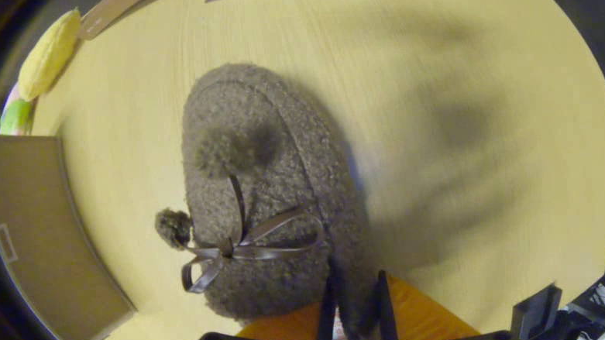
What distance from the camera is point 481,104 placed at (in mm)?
140

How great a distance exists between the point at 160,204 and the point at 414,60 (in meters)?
0.231

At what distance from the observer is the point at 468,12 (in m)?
0.143

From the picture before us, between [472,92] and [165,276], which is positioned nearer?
[472,92]

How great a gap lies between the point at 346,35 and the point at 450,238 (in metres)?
0.182

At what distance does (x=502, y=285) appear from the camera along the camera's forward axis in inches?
5.20

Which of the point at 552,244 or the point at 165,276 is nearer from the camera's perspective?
the point at 552,244

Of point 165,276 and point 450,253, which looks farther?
point 165,276

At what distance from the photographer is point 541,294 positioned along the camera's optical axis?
12.3 centimetres

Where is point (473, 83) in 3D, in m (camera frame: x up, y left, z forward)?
(0.075, -0.118, 0.142)

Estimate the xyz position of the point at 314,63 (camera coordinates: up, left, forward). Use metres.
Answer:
(0.086, -0.004, 0.165)

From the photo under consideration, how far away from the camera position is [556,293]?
0.377 ft

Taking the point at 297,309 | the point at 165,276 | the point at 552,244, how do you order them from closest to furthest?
the point at 297,309 → the point at 552,244 → the point at 165,276

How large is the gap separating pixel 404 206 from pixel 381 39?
0.139 m

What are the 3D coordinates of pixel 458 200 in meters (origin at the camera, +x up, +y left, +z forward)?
(-0.022, -0.101, 0.142)

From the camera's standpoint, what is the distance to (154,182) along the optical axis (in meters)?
0.189

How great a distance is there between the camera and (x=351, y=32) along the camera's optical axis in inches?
6.35

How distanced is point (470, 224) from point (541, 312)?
155mm

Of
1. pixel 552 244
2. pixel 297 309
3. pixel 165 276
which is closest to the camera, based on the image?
pixel 297 309

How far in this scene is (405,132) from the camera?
0.151 m

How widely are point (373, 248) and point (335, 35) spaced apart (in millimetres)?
176

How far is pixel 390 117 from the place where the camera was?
6.05 inches

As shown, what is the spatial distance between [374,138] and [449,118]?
55 millimetres
